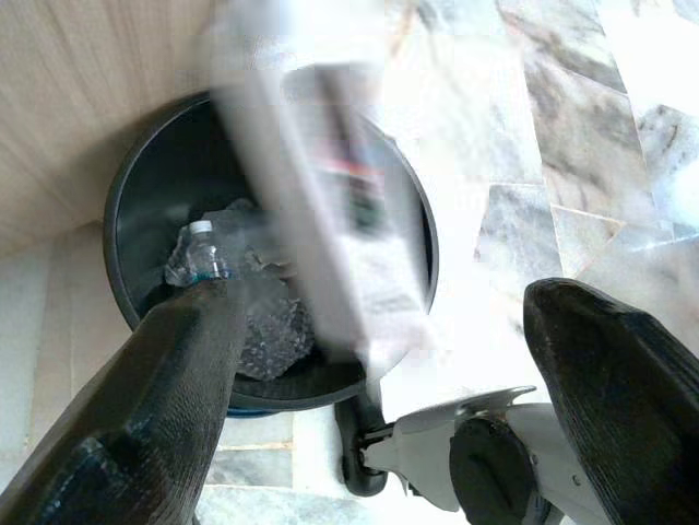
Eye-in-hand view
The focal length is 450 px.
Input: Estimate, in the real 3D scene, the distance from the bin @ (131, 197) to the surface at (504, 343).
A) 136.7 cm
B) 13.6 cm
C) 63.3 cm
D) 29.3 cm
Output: C) 63.3 cm
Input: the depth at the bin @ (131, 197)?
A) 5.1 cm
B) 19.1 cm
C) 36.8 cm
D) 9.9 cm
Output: C) 36.8 cm
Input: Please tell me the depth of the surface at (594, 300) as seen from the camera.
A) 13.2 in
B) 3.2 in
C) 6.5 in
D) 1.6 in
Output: B) 3.2 in
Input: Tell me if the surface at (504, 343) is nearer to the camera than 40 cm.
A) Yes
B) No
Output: B) No
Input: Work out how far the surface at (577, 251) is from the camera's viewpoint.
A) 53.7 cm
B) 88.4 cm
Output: B) 88.4 cm
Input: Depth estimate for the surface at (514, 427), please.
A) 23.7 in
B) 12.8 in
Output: B) 12.8 in
